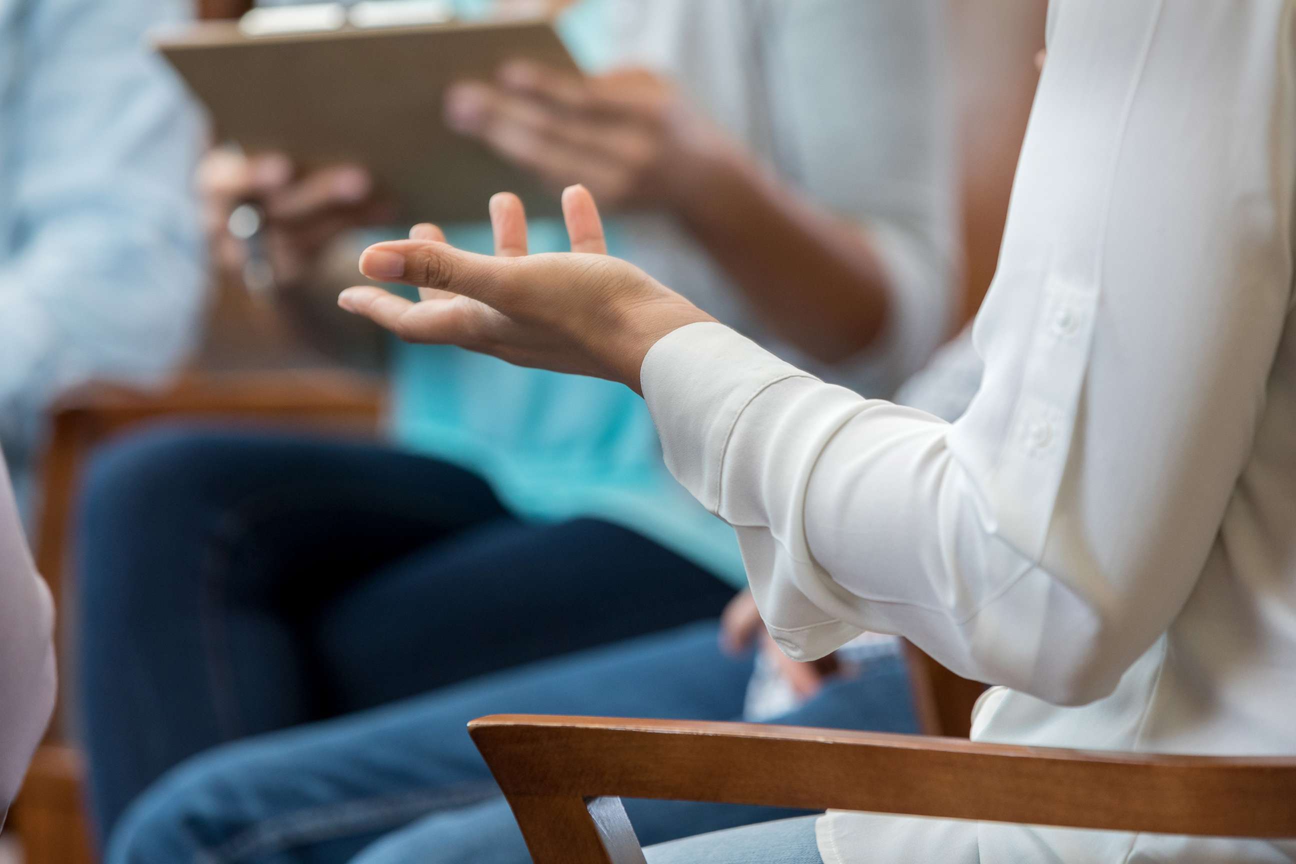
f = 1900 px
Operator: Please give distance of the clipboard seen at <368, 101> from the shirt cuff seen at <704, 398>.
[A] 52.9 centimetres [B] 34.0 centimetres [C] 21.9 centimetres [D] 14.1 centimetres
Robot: [A] 52.9 centimetres
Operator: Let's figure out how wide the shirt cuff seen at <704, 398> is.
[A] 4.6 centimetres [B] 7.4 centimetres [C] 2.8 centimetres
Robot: [B] 7.4 centimetres
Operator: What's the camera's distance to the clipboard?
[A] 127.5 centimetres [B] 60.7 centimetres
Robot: [A] 127.5 centimetres
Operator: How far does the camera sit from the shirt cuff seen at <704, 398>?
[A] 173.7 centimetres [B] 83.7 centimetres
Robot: [B] 83.7 centimetres
